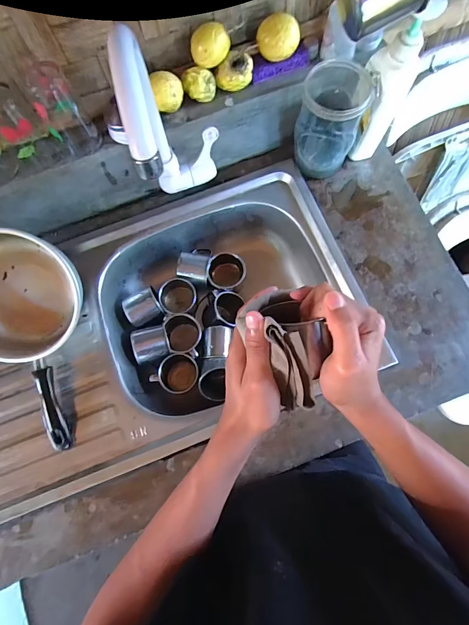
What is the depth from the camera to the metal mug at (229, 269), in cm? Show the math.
Opposite edges: (207, 271), (246, 271)
True size across the view ≈ 7.6 cm
Size in pixels = 246 - 207 = 39 px
Focal length ≈ 340 px
Distance from the camera = focal length × true size / size in pixels = 340 × 7.6 / 39 = 66.3 cm
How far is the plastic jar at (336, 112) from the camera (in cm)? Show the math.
Opposite edges: (355, 62), (302, 174)
True size across the view ≈ 19.8 cm
Size in pixels = √((355 - 302)² + (174 - 62)²) = 124 px
Distance from the camera = focal length × true size / size in pixels = 340 × 19.8 / 124 = 54.3 cm
